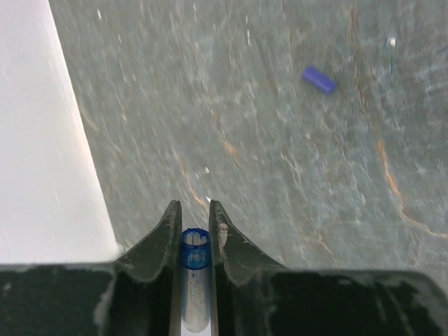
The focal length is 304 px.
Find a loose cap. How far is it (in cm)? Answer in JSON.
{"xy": [318, 79], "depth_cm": 27.2}
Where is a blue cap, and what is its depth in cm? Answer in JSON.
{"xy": [195, 250], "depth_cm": 11.2}
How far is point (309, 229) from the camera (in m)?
0.347
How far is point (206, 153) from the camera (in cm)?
41.1
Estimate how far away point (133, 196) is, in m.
0.586
